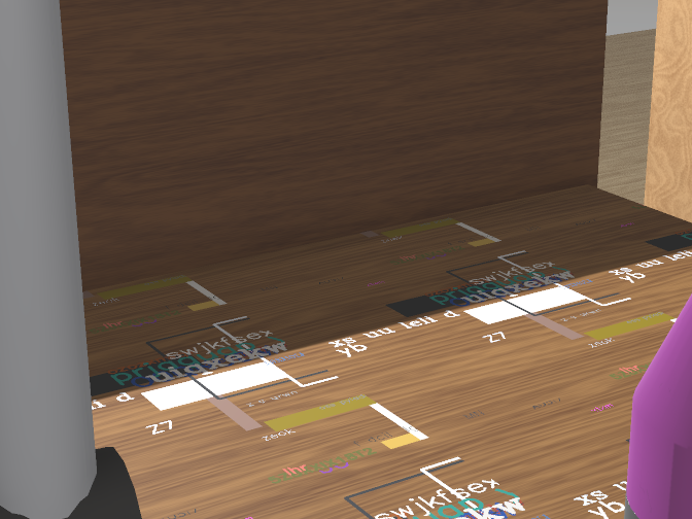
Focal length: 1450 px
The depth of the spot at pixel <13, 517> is 51.8 cm.
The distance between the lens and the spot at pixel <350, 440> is 87.3 cm.
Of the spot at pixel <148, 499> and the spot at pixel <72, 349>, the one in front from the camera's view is the spot at pixel <72, 349>.
